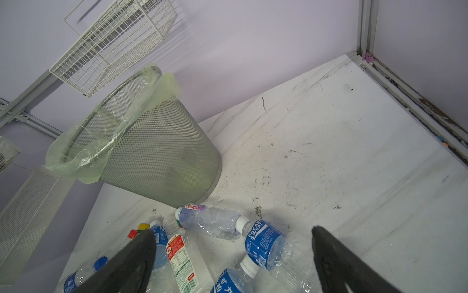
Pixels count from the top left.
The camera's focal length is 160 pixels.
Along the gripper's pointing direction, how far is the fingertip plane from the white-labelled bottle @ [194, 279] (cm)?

9.8 centimetres

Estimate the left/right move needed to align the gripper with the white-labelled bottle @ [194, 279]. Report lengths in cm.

6.5 centimetres to the left

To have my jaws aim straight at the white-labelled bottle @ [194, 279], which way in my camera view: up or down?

Down

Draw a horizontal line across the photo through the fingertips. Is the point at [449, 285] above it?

No

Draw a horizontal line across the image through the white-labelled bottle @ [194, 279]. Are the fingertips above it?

Yes

